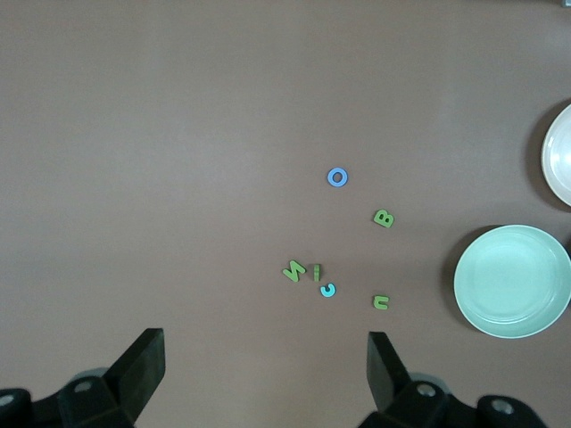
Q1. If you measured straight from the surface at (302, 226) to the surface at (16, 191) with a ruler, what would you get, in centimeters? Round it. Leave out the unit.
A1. 54

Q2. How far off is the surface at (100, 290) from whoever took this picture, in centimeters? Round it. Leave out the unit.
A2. 65

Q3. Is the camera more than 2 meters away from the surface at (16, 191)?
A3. No.

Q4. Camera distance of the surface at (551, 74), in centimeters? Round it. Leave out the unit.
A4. 58

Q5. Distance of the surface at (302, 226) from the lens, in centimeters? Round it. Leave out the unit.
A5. 62

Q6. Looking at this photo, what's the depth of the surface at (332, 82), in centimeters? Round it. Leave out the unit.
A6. 60

